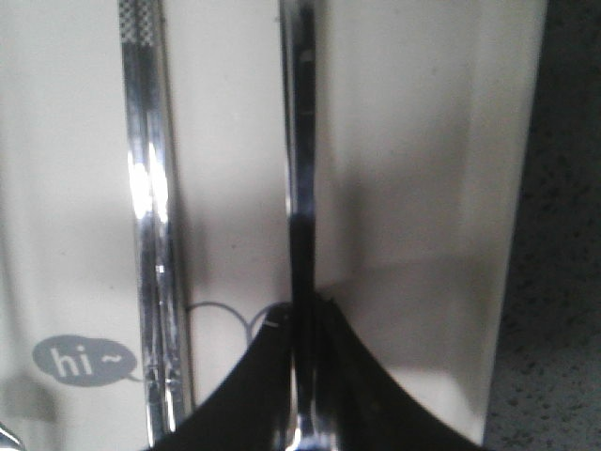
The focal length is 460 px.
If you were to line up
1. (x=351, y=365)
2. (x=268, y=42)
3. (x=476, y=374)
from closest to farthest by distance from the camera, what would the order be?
(x=351, y=365), (x=268, y=42), (x=476, y=374)

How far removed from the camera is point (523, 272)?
0.12 meters

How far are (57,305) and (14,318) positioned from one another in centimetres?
1.5

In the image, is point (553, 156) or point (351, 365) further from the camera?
point (553, 156)

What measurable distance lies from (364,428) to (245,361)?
2.8cm

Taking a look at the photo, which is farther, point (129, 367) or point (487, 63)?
point (129, 367)

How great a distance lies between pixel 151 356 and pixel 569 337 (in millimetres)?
116

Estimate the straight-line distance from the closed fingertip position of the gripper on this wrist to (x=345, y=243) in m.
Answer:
0.03

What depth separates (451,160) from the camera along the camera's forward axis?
110 mm

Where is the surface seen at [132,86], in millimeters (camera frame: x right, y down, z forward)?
(-39, -30, 110)

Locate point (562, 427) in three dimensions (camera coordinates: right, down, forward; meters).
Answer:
(0.076, 0.061, 0.134)

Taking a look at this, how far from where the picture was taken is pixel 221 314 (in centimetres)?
13.0

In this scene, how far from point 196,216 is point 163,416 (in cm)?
6.5

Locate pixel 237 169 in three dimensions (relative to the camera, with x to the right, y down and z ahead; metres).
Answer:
(-0.015, -0.011, 0.116)

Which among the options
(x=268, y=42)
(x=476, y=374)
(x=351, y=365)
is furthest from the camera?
(x=476, y=374)

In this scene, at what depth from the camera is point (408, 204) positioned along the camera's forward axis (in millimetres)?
115

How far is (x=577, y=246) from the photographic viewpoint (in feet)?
0.38

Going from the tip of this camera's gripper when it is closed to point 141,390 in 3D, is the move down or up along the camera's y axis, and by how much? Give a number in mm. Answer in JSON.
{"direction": "down", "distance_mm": 21}

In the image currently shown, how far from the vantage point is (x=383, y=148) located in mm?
111

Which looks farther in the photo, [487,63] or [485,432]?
[485,432]

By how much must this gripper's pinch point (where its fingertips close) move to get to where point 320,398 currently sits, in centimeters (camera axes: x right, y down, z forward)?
(0.3, 1.4, 0.0)

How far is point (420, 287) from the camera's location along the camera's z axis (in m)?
0.12

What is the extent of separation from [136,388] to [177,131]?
79 millimetres

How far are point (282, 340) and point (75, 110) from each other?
75mm

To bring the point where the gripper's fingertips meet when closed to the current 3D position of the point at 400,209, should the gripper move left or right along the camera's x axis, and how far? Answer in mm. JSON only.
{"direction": "right", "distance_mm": 23}

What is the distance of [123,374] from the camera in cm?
13.9

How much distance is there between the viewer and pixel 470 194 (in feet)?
0.37
